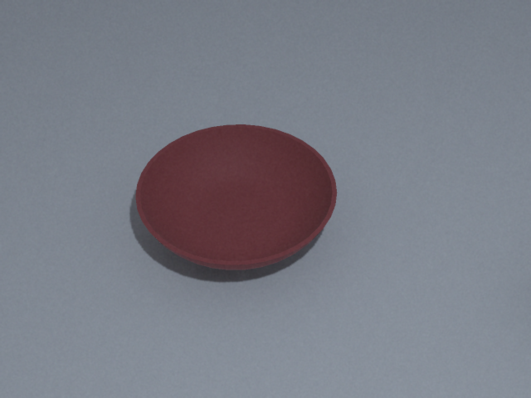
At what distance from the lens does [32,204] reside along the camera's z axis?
56.3cm

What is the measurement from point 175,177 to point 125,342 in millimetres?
126

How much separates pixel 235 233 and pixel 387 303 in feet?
0.355

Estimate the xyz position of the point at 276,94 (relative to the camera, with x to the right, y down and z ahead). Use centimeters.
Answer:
(0.9, -8.2, 64.8)

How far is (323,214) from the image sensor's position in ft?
1.712

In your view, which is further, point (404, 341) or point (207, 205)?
point (207, 205)

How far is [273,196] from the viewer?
1.845ft

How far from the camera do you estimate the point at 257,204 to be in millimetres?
557

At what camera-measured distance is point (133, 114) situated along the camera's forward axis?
63.1cm

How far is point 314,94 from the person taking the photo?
2.126ft

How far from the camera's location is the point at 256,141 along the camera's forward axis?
0.572m

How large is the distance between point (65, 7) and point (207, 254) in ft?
1.082

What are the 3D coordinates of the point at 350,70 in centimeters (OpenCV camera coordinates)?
(6.9, -10.4, 67.0)

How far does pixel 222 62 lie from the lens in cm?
67.9

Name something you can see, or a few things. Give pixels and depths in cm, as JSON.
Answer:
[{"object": "bowl", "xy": [236, 196], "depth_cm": 56.2}]

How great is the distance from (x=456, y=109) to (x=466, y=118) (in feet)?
0.043

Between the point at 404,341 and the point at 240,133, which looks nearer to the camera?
the point at 404,341

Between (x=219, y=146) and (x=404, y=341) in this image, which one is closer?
(x=404, y=341)
